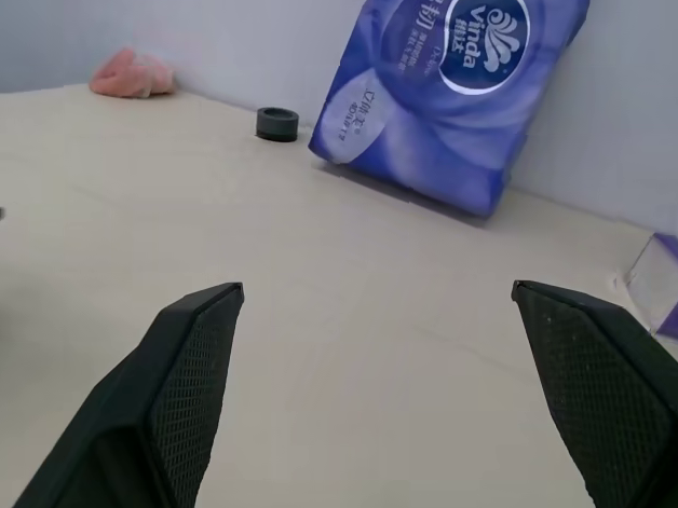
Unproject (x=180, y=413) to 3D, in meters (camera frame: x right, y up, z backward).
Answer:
(-0.025, -0.025, -0.067)

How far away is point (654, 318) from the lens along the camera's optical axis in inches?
14.51

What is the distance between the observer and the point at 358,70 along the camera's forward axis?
1.702 ft

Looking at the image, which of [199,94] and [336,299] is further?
[199,94]

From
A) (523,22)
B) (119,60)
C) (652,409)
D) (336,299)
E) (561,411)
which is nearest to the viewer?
(652,409)

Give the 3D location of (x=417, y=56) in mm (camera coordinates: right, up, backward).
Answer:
(92, 231, -496)

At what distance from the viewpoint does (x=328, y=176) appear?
1.772ft

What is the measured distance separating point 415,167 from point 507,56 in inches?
6.10

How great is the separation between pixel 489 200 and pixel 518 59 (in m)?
0.156

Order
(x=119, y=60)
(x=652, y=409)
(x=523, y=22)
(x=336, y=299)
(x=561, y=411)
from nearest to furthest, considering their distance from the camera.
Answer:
(x=652, y=409)
(x=561, y=411)
(x=336, y=299)
(x=523, y=22)
(x=119, y=60)

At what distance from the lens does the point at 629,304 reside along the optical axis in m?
0.401

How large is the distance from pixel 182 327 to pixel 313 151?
19.59 inches

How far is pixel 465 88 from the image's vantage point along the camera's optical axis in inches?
18.74

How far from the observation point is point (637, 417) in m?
0.062

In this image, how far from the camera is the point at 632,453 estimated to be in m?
0.063

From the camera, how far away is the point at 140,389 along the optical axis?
2.38 inches

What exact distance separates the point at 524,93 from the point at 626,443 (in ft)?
1.538

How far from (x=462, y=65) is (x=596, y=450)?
1.594 ft

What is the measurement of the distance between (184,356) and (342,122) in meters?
0.490

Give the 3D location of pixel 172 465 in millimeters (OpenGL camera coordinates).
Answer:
(-25, -32, -63)

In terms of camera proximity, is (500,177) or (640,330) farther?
(500,177)

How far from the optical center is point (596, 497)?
0.236 feet
